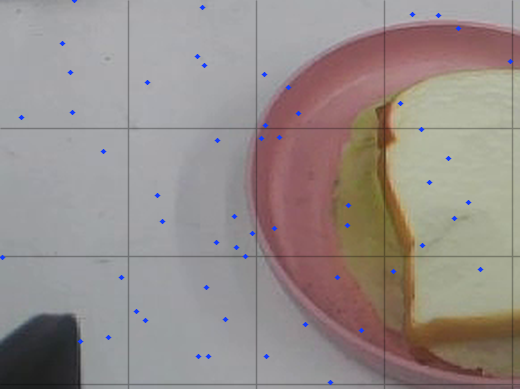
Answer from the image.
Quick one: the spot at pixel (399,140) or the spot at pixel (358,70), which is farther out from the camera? the spot at pixel (358,70)
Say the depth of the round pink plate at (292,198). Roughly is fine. 43 cm
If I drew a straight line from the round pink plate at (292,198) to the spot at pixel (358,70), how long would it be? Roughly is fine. 9 cm
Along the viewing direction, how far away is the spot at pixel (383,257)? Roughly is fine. 38 cm
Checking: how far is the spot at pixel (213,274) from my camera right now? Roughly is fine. 41 cm
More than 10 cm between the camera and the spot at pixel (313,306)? yes
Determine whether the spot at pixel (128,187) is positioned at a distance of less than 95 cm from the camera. yes
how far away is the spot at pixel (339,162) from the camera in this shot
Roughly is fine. 44 cm
